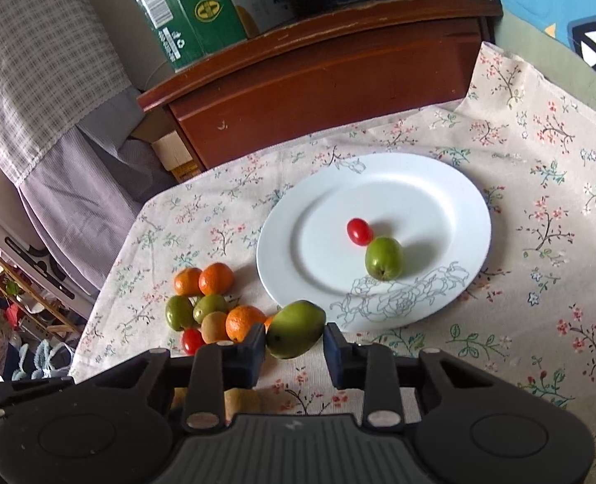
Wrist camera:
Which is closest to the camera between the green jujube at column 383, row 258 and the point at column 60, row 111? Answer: The green jujube at column 383, row 258
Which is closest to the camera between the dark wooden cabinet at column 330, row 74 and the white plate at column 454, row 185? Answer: The white plate
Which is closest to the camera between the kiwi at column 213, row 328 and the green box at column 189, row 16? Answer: The kiwi
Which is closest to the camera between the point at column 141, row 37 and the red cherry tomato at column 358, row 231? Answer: The red cherry tomato at column 358, row 231
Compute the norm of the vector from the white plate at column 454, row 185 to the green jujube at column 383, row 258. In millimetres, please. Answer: 114 millimeters
